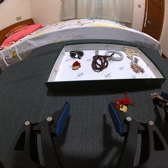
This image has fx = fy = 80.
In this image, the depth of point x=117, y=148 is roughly nine centimetres.
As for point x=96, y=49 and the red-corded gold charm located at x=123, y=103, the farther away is point x=96, y=49.
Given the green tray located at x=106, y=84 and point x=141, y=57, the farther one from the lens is point x=141, y=57.
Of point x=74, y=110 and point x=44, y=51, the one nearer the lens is point x=74, y=110.
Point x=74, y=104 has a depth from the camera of fifteen centimetres.
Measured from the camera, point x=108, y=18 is one hundred twenty-three centimetres away.
